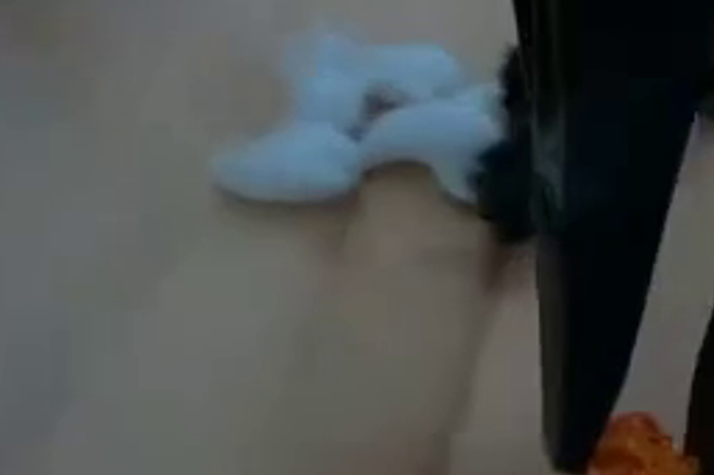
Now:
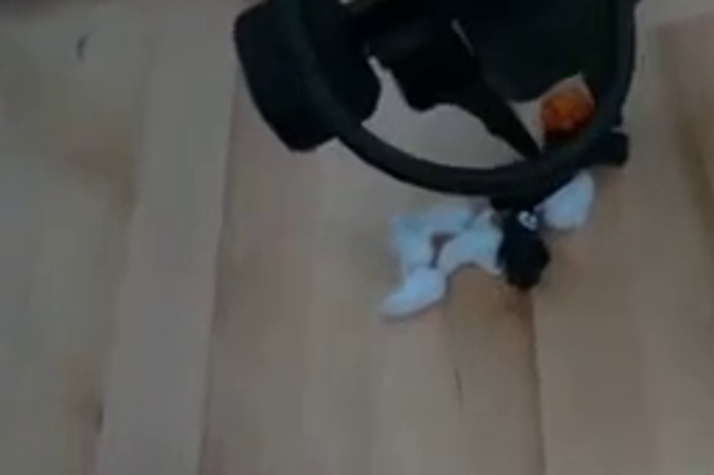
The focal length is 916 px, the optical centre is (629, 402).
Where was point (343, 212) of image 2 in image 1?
[237, 6]
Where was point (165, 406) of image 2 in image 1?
out of view
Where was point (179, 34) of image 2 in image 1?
out of view
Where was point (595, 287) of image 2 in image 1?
hidden
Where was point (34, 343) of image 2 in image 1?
out of view
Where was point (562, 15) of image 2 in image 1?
out of view
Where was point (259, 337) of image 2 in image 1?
out of view
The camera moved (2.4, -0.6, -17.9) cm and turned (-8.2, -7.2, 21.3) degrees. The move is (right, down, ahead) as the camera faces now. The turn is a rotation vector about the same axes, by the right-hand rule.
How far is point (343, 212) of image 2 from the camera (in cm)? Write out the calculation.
In image 1: (237, 6)
Lens distortion: small
Corrected for the turn = (237, 6) rotated by (8.2, 7.2, -21.3) degrees = (206, 25)
Shift in y = 25 - 212 = -187 px
Pixels from centre = 25 - 402 = -377 px
Depth = (focal length × move down - pixels from centre × move ahead) / shift = (916 × (-0.6) - (-377) × (-17.9)) / (-187) = (-549.6 - 6748.3) / (-187) = -7297.9 / (-187) = 39.0 cm
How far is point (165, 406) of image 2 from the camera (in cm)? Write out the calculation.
In image 1: out of view, so can't triangulate
Depth by eye ≈ 36.4 cm
